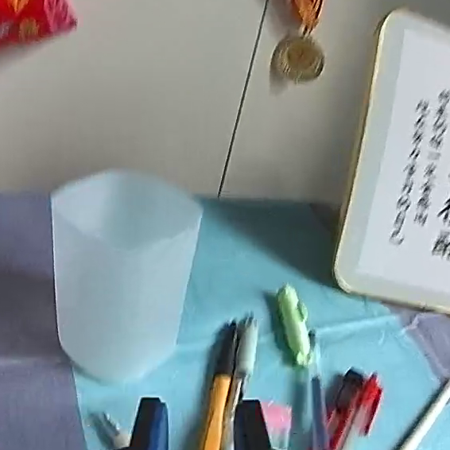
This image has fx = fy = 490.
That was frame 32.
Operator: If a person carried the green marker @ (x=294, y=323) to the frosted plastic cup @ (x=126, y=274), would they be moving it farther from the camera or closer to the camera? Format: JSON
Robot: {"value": "closer"}
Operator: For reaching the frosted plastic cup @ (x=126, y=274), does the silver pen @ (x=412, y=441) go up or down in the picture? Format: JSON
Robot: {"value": "up"}
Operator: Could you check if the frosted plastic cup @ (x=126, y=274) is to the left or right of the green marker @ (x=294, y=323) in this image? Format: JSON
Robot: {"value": "left"}
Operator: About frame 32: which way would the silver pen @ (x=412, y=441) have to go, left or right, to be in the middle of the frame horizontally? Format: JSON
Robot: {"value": "left"}
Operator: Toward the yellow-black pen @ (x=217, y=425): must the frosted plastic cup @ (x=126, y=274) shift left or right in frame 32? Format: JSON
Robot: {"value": "right"}
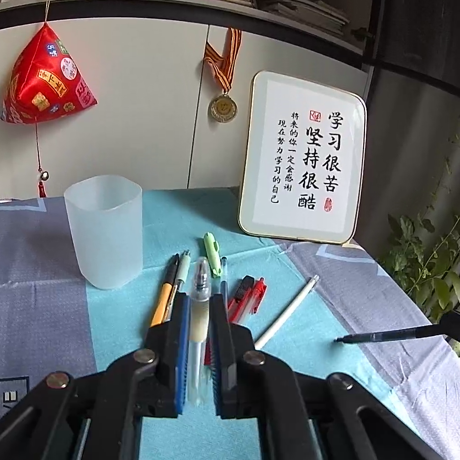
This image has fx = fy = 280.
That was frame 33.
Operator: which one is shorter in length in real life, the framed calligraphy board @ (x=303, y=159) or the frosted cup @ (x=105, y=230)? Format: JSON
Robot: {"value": "frosted cup"}
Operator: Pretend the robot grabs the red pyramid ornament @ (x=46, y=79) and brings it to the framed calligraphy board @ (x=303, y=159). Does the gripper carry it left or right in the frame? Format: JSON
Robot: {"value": "right"}
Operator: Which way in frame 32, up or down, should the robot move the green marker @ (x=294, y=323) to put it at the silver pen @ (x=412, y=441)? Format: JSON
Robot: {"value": "down"}
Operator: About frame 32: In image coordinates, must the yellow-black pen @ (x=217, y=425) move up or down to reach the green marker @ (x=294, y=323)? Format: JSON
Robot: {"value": "up"}
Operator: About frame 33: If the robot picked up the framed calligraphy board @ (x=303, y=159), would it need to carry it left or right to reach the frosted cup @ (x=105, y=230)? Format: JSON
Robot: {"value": "left"}
